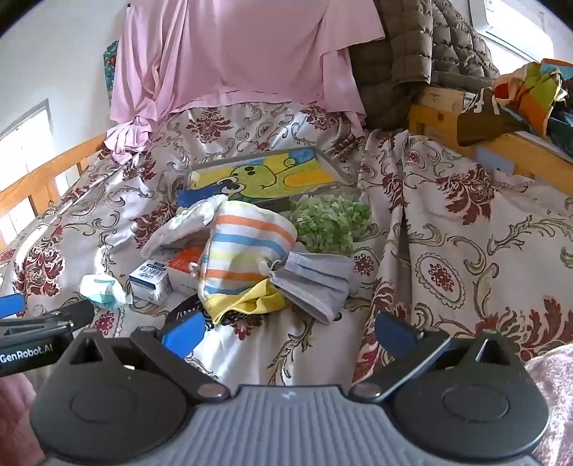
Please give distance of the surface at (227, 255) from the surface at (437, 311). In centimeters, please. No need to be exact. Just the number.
26

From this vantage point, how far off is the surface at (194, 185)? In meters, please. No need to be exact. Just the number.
0.62

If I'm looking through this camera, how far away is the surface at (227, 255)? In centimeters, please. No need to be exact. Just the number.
33

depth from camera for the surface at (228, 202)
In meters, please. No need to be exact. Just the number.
0.33

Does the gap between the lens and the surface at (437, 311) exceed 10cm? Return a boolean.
true

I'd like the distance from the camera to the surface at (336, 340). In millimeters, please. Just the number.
276

